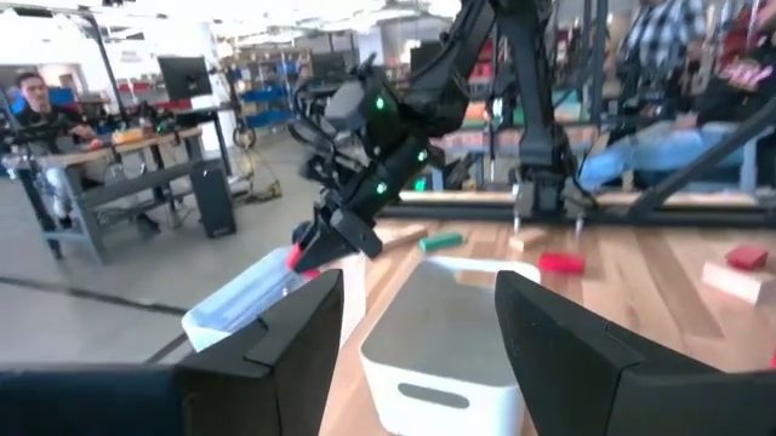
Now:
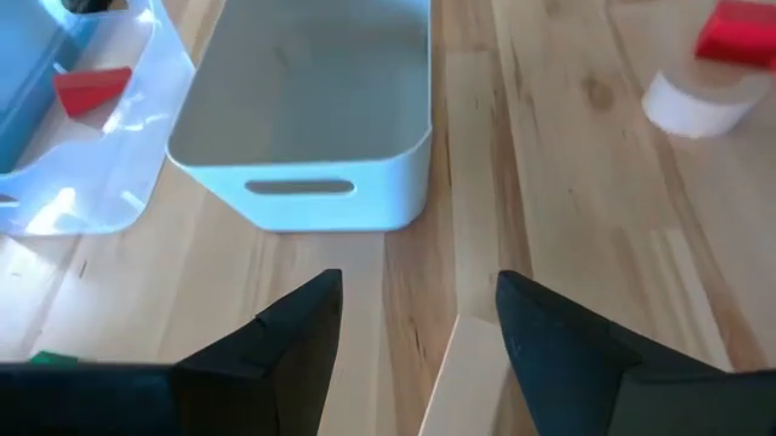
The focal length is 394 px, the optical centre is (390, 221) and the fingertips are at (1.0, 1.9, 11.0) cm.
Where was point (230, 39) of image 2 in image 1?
[403, 301]
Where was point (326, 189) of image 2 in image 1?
[450, 402]
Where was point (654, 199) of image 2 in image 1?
out of view
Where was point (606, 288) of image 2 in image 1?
out of view
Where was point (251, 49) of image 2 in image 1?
[412, 309]
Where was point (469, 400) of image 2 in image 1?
out of view
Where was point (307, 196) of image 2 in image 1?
[434, 405]
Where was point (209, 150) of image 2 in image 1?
[383, 354]
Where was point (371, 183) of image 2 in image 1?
[482, 404]
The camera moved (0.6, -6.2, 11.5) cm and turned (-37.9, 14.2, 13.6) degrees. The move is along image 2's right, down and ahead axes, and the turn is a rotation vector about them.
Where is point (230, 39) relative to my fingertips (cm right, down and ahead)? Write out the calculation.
In image 1: (403, 301)
Lens distortion: small
Corrected for the turn = (403, 301) rotated by (37.9, -14.2, -13.6) degrees = (284, 32)
Disparity in x = 284 - 230 = 54 px
Pixels from centre = 284 - 390 = -106 px
Depth = (focal length * move right - pixels from centre * move ahead) / disparity = (394 * 0.6 - (-106) * 11.5) / 54 = (236.4 - (-1219)) / 54 = 1455.4 / 54 = 27.0 cm
Right of the camera: about -11.1 cm
Down from the camera: about -12.6 cm
Offset = (right, down, depth) - fingertips = (-11.1, -12.6, 27.0) - (1.0, 1.9, 11.0) = (-12.1, -14.5, 16.0) cm
Between the fingers? no
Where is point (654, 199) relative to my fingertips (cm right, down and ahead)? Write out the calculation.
In image 1: out of view, so can't triangulate
Depth: about 24.0 cm
Right of the camera = (x - centre x) * depth / focal length = (654 - 390) * 24.0 / 394 = 16.1 cm
Down from the camera = (y - centre y) * depth / focal length = (199 - 221) * 24.0 / 394 = -1.3 cm
Offset = (right, down, depth) - fingertips = (16.1, -1.3, 24.0) - (1.0, 1.9, 11.0) = (15.1, -3.2, 13.0) cm
Between the fingers? no
